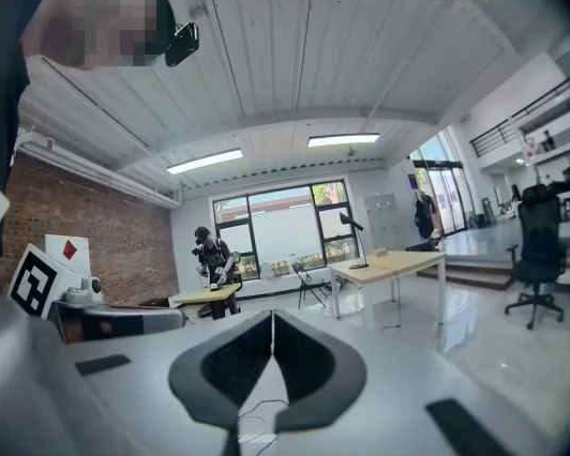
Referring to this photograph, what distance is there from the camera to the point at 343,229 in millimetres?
4115

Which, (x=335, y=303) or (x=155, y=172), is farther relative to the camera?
(x=155, y=172)

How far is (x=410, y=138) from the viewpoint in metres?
2.762

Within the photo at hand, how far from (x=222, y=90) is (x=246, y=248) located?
3.238 m

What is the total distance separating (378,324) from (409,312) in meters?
0.482

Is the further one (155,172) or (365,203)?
(365,203)

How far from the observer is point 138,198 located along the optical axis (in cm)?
252.4

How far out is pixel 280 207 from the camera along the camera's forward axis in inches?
161.01

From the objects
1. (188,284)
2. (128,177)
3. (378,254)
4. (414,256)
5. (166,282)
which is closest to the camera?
(414,256)

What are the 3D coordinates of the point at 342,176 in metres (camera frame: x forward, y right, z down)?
(3.964, 1.463, -1.317)

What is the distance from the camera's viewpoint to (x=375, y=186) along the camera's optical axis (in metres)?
3.960

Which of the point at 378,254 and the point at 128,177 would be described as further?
the point at 128,177

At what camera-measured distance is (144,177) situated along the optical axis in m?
2.471

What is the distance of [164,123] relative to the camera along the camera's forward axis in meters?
1.545

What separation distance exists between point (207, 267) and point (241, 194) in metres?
2.351

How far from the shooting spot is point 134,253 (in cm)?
227.7

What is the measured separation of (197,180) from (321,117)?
2.843 m

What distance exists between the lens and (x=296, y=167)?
3.759m

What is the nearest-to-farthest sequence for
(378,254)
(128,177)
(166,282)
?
(378,254) → (128,177) → (166,282)

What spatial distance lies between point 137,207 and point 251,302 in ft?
10.114

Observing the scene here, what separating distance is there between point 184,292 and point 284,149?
395.0 centimetres

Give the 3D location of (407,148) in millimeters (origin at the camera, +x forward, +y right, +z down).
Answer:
(2994, 2751, -1771)

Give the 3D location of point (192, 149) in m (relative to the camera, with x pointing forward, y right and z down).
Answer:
(2.231, -1.464, -1.272)
